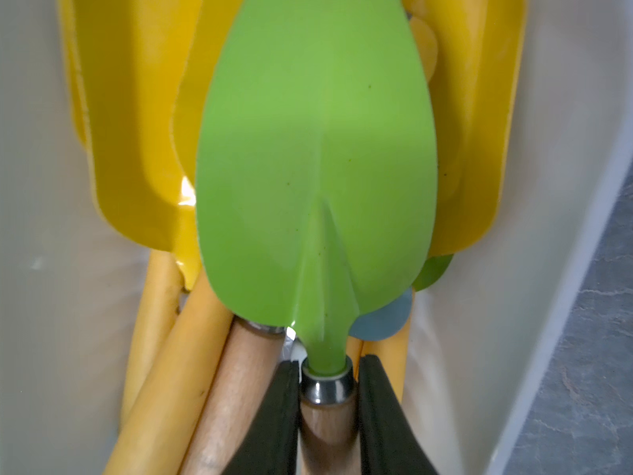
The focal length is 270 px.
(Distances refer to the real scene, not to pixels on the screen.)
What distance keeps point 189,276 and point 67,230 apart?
0.137 feet

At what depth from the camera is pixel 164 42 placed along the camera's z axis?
3.42 inches

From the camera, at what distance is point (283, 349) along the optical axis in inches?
4.46

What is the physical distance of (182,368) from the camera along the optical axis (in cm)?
9.8

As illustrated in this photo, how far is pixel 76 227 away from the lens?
93 mm

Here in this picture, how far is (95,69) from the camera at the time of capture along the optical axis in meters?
0.080

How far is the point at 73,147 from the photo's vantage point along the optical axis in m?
0.091

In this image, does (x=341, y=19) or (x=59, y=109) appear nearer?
(x=341, y=19)

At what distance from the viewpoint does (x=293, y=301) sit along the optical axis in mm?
84

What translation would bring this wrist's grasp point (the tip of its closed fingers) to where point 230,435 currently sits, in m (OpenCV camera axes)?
(-0.037, 0.023, 0.009)

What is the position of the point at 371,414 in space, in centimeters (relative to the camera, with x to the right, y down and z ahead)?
(1.5, 4.5, 7.3)

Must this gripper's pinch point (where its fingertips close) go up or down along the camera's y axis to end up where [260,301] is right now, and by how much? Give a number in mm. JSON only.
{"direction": "up", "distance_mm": 30}

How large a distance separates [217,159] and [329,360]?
0.207 ft

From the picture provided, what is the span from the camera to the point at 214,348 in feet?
0.334

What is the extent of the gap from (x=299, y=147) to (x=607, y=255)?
0.167m

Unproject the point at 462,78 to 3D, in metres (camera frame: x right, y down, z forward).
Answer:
(0.048, -0.048, 0.084)

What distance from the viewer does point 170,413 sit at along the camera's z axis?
97 millimetres

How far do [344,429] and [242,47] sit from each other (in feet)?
0.332

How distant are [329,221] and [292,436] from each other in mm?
54

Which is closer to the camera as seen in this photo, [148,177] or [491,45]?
[491,45]

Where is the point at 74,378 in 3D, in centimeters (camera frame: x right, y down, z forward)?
(-8.6, 4.7, 9.9)

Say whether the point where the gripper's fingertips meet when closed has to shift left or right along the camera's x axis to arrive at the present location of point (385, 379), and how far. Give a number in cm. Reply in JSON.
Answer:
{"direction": "right", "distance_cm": 1.8}

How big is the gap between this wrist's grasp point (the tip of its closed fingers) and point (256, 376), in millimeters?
30

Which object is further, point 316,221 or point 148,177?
point 148,177
